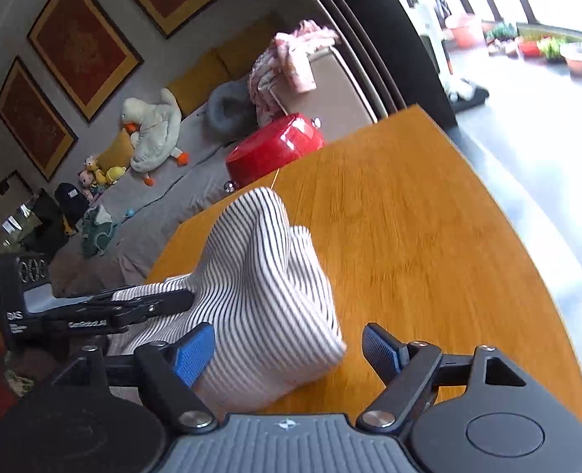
Compute the norm of the vector from the spot at pixel (68, 151) to the spot at pixel (35, 201).
a: 1.7 feet
b: 2.6 feet
Answer:
b
Depth of the spot at pixel (68, 151) from the viewer?
a: 3.4 feet
b: 6.7 feet
Answer:
b
How big is the depth gap between the spot at pixel (483, 100) and the spot at pixel (538, 227)?
a: 3.4 feet
b: 2.3 feet
c: 1.5 feet
d: 5.2 feet
Answer:
b
The spot at pixel (504, 105) is less than 2 feet from camera, true?
a: Yes
b: No
Answer:
b
Which is at less depth: the spot at pixel (394, 121) or the spot at pixel (35, 201)?
a: the spot at pixel (394, 121)
b: the spot at pixel (35, 201)
Answer:
a
How far does the camera sit from the spot at pixel (303, 393)?
a: 1.0 feet
b: 0.6 feet
Answer:
b
how far the spot at pixel (538, 227) from the spot at pixel (504, 105)
a: 3.3 feet
b: 2.1 feet
Answer:
a
